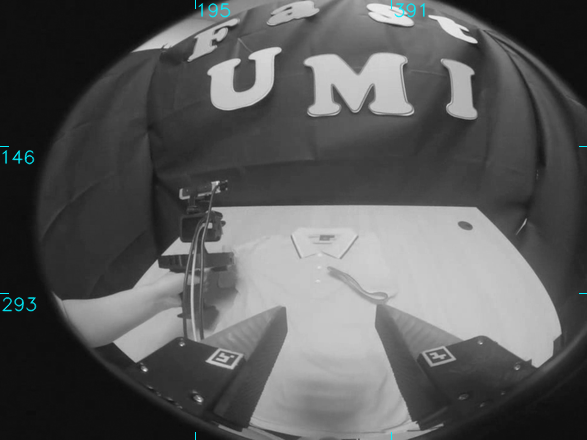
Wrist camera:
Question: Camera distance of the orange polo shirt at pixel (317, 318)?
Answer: ~0.300 m.

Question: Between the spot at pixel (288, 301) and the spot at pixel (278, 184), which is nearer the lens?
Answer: The spot at pixel (288, 301).

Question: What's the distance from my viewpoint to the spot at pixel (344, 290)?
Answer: ~0.345 m.

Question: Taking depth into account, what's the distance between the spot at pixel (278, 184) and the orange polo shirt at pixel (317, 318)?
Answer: ~0.524 m.

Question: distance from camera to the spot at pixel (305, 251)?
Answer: ~0.463 m.

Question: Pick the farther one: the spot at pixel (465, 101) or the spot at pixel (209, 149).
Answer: The spot at pixel (209, 149).

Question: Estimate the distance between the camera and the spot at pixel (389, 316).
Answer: ~0.111 m.

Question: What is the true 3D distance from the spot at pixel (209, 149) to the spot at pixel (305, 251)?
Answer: ~0.590 m.

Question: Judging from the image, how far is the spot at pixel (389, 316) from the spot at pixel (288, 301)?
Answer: ~0.261 m.

